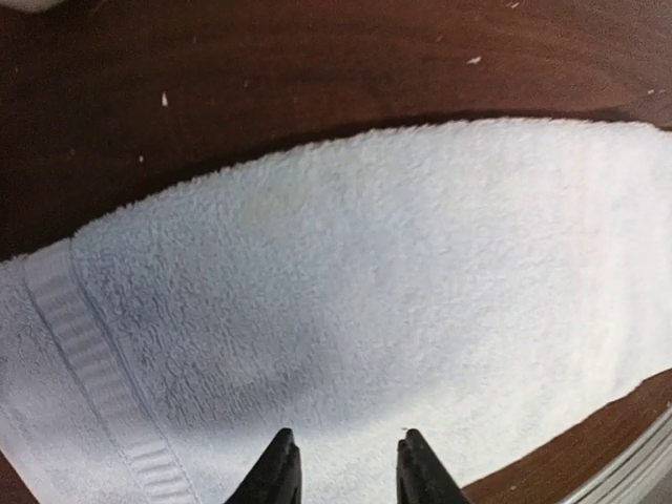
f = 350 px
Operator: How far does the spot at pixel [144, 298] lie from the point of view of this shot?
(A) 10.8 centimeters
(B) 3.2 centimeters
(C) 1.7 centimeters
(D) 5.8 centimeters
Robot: (A) 10.8 centimeters
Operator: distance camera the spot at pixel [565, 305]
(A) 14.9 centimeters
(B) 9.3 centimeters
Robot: (A) 14.9 centimeters
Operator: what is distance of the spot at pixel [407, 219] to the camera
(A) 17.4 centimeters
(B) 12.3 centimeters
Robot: (B) 12.3 centimeters
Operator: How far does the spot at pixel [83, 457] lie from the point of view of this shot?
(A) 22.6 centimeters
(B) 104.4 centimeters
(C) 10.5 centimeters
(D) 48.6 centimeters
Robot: (C) 10.5 centimeters
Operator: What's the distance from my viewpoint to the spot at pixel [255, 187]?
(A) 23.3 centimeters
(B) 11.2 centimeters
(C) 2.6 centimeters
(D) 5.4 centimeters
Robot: (B) 11.2 centimeters
